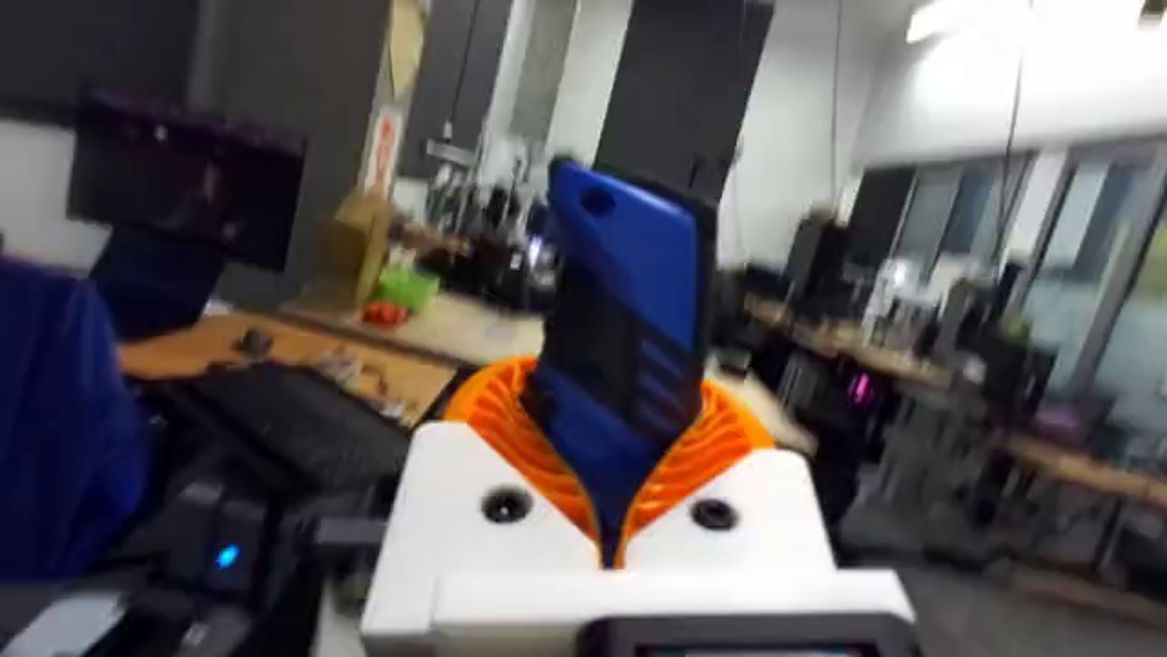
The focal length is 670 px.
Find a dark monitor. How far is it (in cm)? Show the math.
Position in the image: (185, 174)
Opposite edges: (75, 148), (296, 207)
Span in pixels = sqrt((296 - 75)^2 + (207 - 148)^2) = 229 px
Actual span: about 61.3 cm
Distance from the camera = focal length * actual span / span in pixels = 670 * 61.3 / 229 = 179.3 cm
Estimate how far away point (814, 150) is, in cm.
680.5
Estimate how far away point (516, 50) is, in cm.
609.6
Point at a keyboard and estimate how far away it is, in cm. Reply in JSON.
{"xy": [294, 413], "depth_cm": 109.4}
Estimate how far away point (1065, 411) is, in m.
3.951
